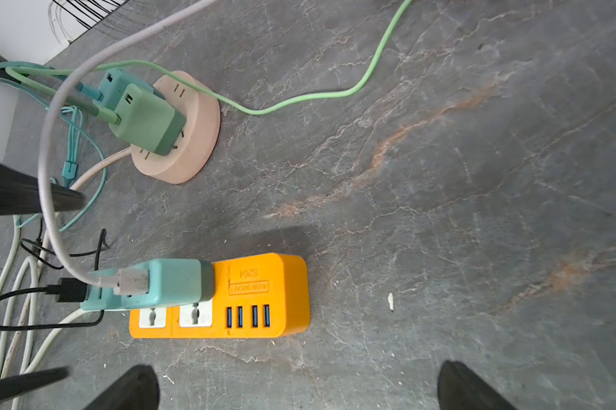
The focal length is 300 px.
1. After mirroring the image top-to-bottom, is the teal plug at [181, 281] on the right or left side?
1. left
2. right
1
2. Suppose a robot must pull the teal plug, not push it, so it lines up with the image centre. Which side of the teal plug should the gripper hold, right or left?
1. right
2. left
1
